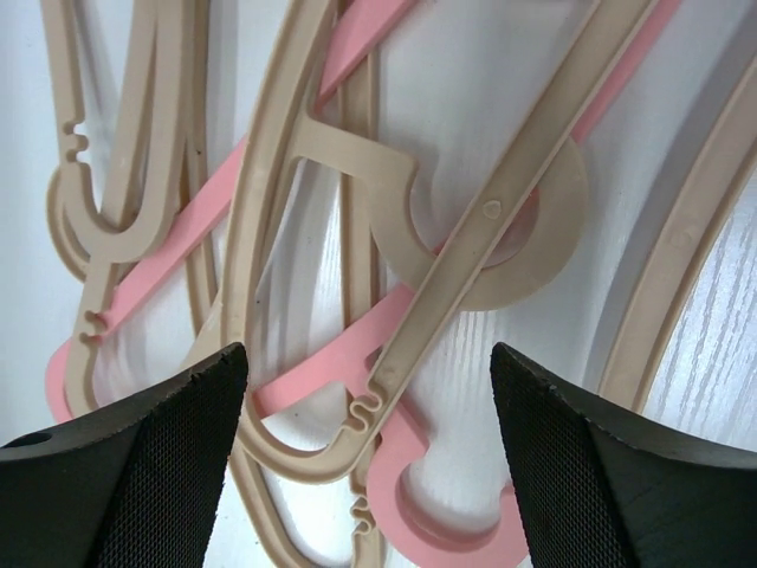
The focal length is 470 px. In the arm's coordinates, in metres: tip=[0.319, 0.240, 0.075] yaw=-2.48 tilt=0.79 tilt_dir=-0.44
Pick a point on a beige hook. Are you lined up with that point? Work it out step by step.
Beige hook: at (718, 176)
Spot straight below the gripper: (412, 320)
Error right in the image ≈ 0.100 m
Error up in the image ≈ 0.057 m
Image right, in the arm's axes = (cos(yaw), sin(yaw)) = (cos(-2.48), sin(-2.48)) = (-0.789, -0.614)
Image up, in the arm's axes = (-sin(yaw), cos(yaw)) = (0.614, -0.789)
Move = error right × image right + error up × image up = 0.100 × (-0.789, -0.614) + 0.057 × (0.614, -0.789) = (-0.044, -0.106) m
New position = tip + move = (0.319, 0.240) + (-0.044, -0.106) = (0.275, 0.134) m
Length of the move = √((-0.044)² + (-0.106)²) = 0.115 m
Lined up (within 0.02 m)? 0.115 ≥ 0.02, so no
